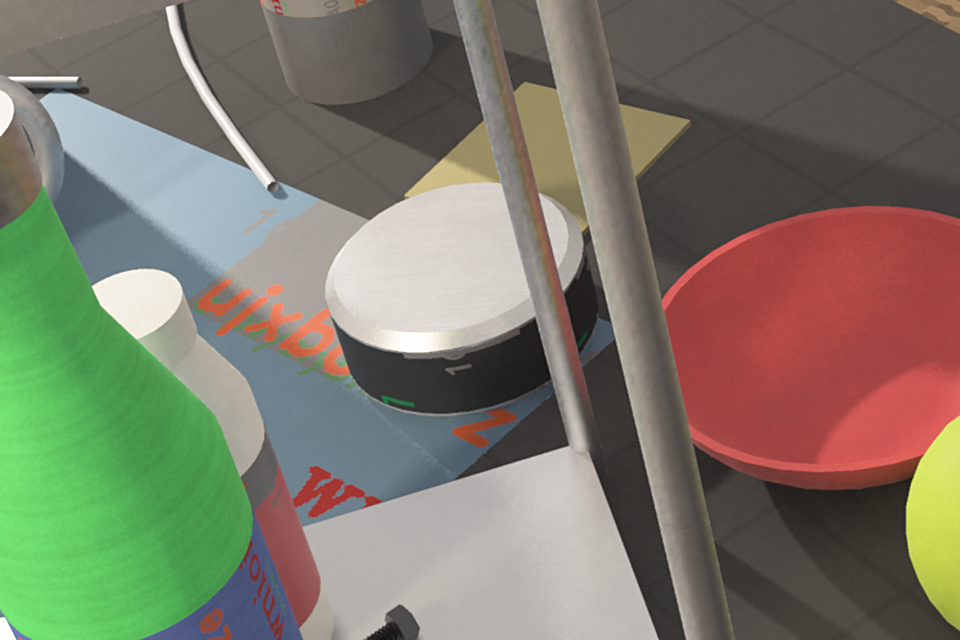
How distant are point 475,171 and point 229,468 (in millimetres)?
341

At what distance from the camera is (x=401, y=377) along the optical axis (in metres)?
0.716

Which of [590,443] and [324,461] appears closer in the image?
[590,443]

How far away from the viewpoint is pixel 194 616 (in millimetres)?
495

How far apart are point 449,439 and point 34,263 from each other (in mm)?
282

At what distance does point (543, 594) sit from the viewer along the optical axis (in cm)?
63.8

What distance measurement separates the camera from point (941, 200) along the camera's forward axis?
758 mm

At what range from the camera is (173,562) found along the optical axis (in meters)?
0.485

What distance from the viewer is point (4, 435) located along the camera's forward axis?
470 millimetres

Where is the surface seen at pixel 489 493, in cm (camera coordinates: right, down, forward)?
(0.3, 5.1, 67.5)

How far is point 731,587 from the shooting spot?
2.113ft

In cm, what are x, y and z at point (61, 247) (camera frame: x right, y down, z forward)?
(-8.4, -1.5, 46.0)

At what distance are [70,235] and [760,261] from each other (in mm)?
278

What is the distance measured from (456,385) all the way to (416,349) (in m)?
0.018

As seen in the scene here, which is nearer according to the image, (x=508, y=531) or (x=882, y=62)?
(x=508, y=531)

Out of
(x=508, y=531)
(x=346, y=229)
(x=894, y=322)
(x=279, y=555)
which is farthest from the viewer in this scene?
(x=346, y=229)

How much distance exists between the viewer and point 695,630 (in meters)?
0.443
